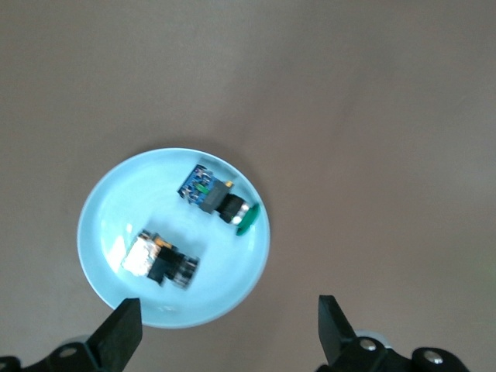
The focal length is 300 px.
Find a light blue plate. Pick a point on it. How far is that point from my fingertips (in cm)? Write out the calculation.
Where the fingertips would meet: pixel (231, 302), depth ≈ 16.4 cm
Light blue plate: pixel (135, 198), depth ≈ 30.1 cm
Ahead = object depth − fingertip depth = 30.1 − 16.4 = 13.7 cm
Right of the fingertips ≈ -10.5 cm
Down from the fingertips ≈ -5.4 cm
Straight-line distance = √(ahead² + right² + down²) = √(13.7² + (-10.5)² + (-5.4)²) = 18.1 cm
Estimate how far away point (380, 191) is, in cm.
34.9
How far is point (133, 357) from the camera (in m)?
0.327
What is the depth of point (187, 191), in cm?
28.5
